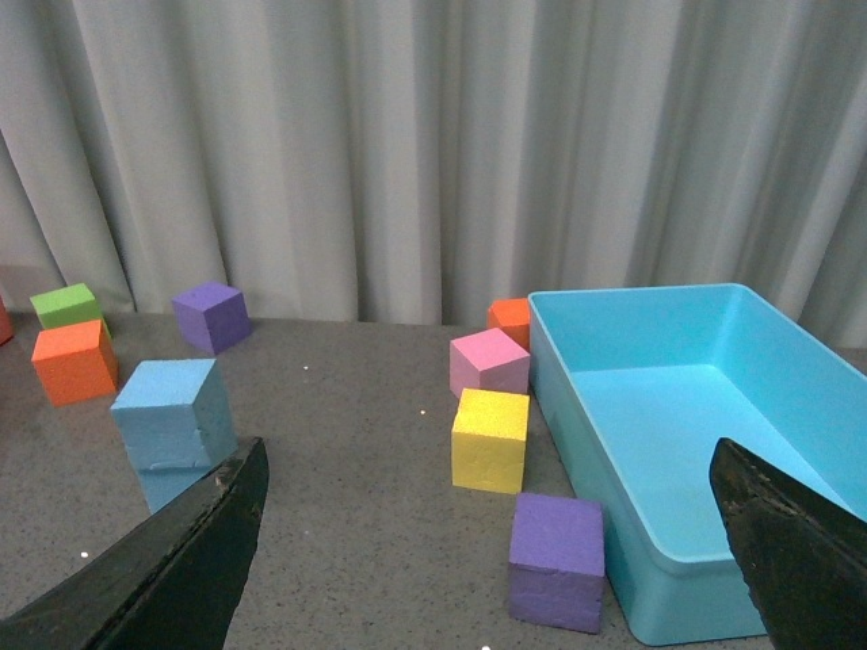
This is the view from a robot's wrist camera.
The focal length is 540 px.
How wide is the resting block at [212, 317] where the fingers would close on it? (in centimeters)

Around 8.2 cm

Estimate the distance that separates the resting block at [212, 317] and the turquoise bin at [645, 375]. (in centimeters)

Around 49.6 cm

